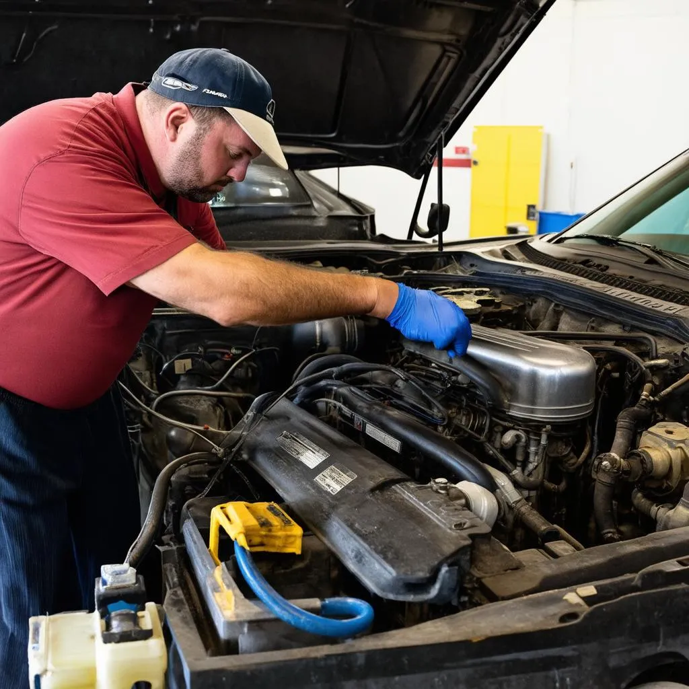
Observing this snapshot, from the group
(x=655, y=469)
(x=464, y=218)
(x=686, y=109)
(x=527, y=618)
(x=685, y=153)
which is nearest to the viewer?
(x=527, y=618)

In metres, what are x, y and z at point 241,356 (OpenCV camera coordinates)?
(-0.34, 0.04, 2.53)

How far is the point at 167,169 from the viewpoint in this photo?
1711 mm

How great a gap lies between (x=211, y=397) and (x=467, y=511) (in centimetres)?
130

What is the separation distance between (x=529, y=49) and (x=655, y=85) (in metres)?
1.65

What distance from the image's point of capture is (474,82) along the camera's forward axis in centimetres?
285

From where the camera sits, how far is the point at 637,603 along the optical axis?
124cm

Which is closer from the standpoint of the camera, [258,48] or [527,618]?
[527,618]

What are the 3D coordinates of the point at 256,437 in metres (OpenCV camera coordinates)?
(-0.23, 0.24, 1.94)

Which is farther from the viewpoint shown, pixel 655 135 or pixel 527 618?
pixel 655 135

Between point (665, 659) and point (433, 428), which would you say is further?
point (433, 428)

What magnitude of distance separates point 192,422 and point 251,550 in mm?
1168

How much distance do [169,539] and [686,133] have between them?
24.2 feet

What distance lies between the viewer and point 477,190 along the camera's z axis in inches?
348

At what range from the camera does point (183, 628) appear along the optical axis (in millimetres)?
1210

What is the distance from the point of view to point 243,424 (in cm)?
205

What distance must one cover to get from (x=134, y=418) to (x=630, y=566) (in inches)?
64.2

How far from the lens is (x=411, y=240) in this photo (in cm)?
352

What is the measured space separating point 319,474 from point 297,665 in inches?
22.3

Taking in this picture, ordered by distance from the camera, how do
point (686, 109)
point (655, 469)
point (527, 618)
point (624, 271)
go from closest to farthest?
point (527, 618), point (655, 469), point (624, 271), point (686, 109)

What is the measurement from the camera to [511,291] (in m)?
2.49

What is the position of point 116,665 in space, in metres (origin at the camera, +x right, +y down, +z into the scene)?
(-0.35, 0.49, 1.15)

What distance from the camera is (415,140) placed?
10.4ft
